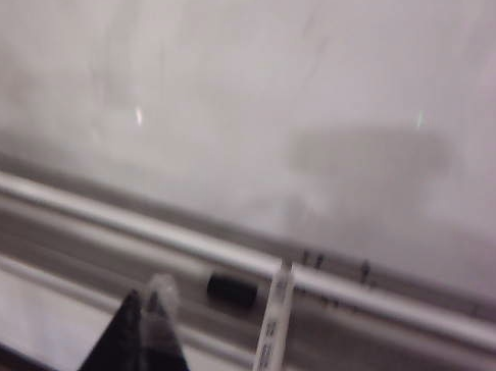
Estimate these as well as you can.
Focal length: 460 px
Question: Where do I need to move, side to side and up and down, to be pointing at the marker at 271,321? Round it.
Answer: The alignment correction needed for the marker at 271,321 in the gripper's frame is 3 inches right and 7 inches down.

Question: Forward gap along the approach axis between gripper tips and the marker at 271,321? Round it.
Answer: The forward offset of the marker at 271,321 from the gripper's fingertips along the gripper's axis is 5 inches.

